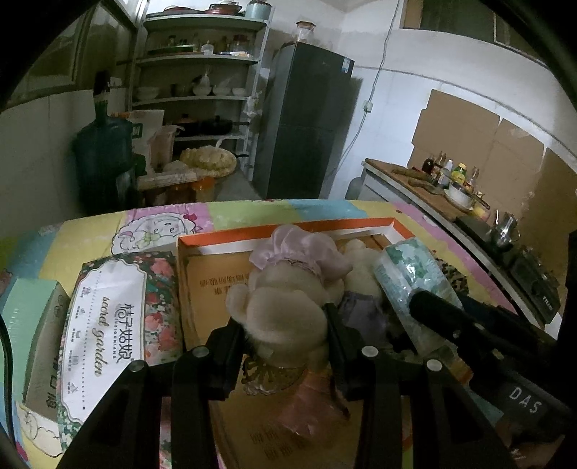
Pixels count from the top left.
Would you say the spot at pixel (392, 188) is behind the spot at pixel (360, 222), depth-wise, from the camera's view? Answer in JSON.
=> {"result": true}
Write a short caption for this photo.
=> A black two-fingered gripper reaches into an open box of soft toys on a colourful tabletop in a kitchen.
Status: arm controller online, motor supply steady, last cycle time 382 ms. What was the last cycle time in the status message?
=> The last cycle time was 382 ms.
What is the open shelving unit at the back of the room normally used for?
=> Storing dishes and cookware
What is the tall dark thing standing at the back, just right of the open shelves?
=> A refrigerator
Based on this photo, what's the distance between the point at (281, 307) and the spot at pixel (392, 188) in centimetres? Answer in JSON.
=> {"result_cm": 106.9}
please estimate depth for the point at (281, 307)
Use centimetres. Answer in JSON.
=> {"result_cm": 9.5}
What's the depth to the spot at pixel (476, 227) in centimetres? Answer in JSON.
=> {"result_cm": 66.5}
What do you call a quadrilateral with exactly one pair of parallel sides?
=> It is called a trapezoid, or a trapezium in British English.
